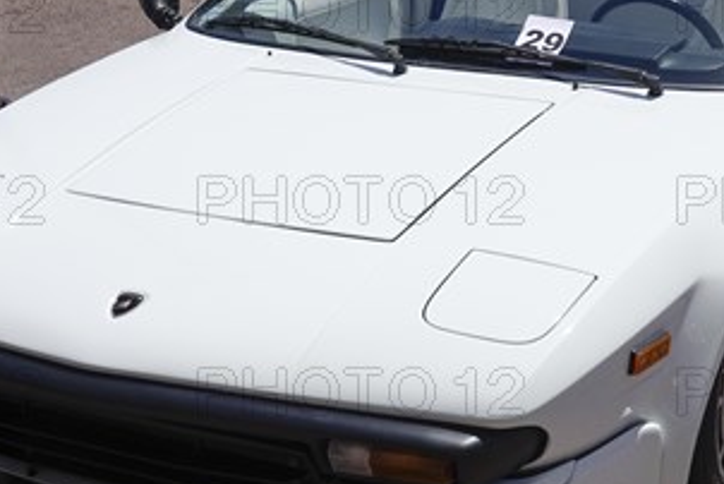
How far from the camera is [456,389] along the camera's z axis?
10.8ft

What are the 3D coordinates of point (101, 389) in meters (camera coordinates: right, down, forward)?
(-0.49, 0.28, 3.46)

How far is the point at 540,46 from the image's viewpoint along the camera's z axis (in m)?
4.60

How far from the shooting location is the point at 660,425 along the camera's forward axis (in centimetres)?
363

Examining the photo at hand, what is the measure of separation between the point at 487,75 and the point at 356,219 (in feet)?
2.83

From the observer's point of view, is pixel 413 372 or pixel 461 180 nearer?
pixel 413 372

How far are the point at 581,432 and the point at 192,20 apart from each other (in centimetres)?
216

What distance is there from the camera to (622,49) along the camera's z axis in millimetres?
4583

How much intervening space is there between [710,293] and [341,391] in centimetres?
88

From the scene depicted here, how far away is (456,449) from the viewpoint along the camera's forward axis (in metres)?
3.27

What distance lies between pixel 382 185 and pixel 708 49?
1.08m

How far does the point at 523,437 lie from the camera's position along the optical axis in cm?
334

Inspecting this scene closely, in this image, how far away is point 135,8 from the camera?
10.2m

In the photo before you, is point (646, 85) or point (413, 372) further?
point (646, 85)

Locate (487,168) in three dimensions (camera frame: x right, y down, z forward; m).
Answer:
(0.28, -0.16, 4.01)

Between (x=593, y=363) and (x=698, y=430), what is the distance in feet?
1.59

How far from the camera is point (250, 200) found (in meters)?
3.92

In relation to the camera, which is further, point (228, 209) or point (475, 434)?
point (228, 209)

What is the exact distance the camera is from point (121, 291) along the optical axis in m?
3.62

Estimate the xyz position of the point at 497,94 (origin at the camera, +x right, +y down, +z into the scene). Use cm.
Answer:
(33, -36, 440)

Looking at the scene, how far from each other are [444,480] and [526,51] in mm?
1575
